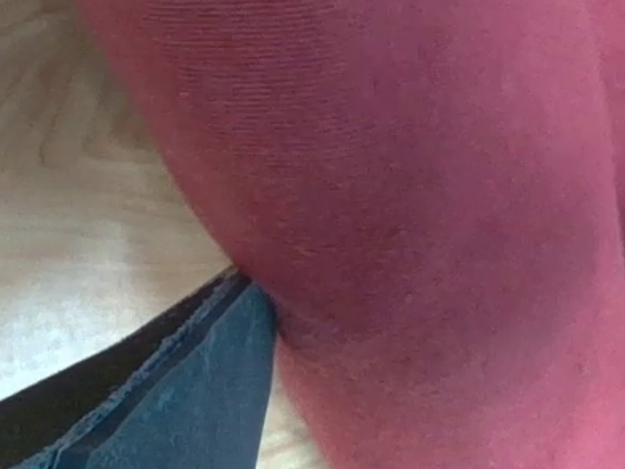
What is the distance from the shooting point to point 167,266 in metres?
0.17

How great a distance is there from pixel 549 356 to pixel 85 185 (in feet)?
0.27

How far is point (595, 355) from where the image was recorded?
0.607 feet

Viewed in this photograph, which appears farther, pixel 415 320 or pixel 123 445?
pixel 415 320

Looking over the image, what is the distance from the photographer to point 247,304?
13.7 cm

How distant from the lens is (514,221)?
160 millimetres

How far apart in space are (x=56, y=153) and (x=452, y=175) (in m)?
0.06

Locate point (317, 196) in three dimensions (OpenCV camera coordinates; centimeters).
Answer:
(0.1, -0.5, 14.3)

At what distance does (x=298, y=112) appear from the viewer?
13.6 cm

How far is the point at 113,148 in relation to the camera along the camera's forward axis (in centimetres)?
16.1

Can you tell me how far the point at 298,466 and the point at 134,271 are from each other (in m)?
0.06

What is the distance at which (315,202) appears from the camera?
0.472 ft

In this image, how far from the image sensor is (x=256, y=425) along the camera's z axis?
14.4cm

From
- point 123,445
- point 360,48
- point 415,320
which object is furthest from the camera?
point 415,320

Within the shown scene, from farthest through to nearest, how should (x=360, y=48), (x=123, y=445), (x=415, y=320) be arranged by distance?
(x=415, y=320) > (x=360, y=48) > (x=123, y=445)

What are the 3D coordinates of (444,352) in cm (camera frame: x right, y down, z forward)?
(2.1, 1.8, 16.4)

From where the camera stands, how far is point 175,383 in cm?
10.7

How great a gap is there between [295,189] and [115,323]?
0.148 feet

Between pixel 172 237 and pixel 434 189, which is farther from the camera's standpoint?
pixel 172 237

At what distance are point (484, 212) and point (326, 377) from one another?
36mm

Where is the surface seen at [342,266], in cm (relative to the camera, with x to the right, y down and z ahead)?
(0.5, 0.4, 15.0)

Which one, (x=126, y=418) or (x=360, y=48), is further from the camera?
(x=360, y=48)

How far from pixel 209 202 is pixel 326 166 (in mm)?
18
